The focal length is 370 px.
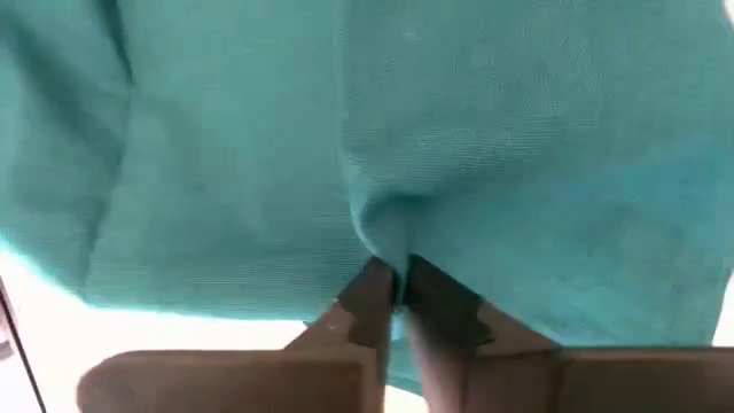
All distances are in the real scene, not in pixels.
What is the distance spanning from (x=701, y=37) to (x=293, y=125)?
0.400 feet

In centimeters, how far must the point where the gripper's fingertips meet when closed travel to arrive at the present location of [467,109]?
5.3

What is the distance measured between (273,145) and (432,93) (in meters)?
0.059

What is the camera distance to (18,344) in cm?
24.7

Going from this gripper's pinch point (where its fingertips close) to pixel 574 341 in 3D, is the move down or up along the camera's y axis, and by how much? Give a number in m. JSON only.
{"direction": "down", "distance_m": 0.026}

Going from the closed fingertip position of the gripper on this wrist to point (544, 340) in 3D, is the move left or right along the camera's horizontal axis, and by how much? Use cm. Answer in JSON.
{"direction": "right", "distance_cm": 1.9}

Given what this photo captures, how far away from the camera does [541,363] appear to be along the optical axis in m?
0.039

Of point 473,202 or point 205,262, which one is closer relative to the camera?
point 473,202

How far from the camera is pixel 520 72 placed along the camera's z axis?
0.361 feet

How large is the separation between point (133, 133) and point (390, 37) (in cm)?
11.0

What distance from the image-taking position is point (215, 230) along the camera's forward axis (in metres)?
0.141

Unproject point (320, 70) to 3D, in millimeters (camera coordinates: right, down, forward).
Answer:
(-15, -47, 128)

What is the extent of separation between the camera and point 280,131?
0.134 m

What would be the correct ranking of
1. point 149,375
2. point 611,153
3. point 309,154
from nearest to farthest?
1. point 149,375
2. point 611,153
3. point 309,154

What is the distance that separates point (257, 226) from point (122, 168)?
6.6 cm

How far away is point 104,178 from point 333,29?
111mm

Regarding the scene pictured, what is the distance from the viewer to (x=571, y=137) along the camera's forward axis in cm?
11.0

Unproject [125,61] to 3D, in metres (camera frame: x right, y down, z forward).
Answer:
(-0.095, -0.059, 0.147)

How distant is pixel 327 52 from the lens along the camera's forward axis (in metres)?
0.126

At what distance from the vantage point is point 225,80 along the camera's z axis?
0.138 meters

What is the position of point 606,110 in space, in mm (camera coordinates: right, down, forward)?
(71, -28, 107)

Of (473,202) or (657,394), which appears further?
(473,202)

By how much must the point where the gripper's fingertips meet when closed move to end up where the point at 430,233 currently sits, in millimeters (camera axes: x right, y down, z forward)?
(11, -10, 10)

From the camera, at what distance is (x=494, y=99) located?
112 millimetres

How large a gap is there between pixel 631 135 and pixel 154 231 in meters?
0.168

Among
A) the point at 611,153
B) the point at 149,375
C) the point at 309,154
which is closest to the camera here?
the point at 149,375

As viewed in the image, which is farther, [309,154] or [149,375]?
[309,154]
